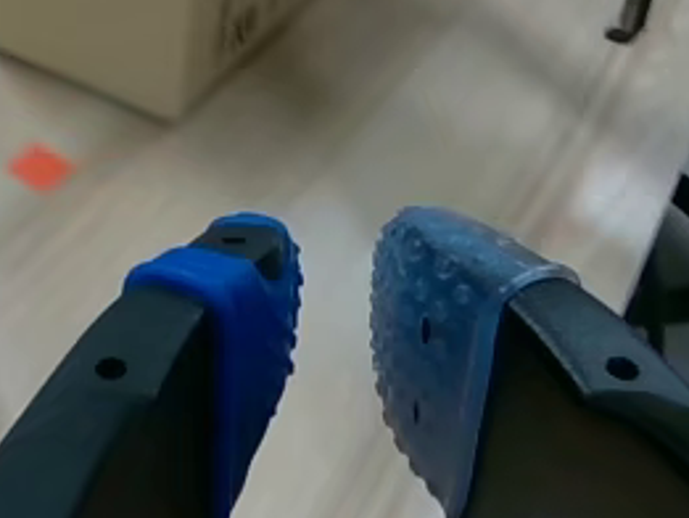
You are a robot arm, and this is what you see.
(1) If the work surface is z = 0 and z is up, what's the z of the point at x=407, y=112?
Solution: 0.0 cm.
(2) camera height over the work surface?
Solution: 26.0 cm.
